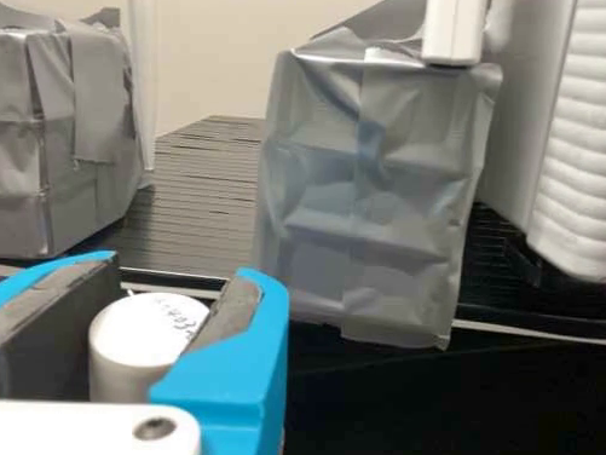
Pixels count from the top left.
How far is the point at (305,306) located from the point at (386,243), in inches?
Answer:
1.9 inches
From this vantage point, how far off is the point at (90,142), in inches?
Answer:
12.0 inches
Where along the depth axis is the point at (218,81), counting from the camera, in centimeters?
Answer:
89.2 centimeters
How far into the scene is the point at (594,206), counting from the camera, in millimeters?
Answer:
182 millimeters
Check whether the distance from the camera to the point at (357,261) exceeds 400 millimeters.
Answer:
no
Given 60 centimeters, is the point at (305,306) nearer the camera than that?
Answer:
yes
